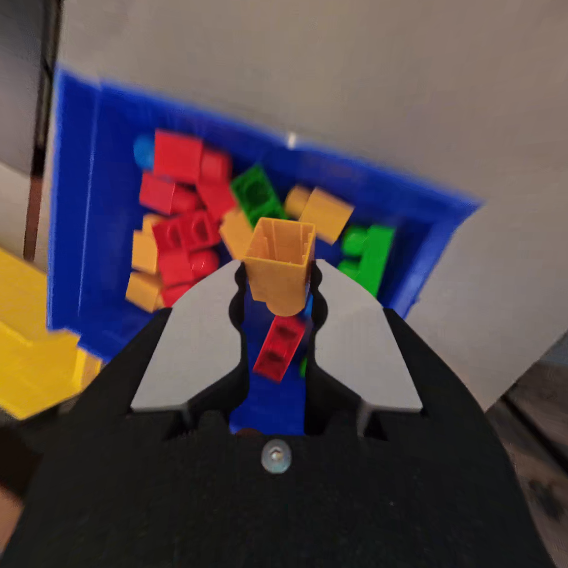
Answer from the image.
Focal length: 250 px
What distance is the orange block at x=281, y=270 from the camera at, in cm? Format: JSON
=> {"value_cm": 12}
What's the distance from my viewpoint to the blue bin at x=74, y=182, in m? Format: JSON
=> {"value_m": 0.20}
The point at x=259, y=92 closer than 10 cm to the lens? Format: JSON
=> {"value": false}
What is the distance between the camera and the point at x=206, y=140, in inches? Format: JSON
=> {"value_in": 8}
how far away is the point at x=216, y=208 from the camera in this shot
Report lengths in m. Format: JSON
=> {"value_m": 0.24}
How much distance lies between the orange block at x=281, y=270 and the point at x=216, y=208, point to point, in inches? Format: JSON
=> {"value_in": 6}
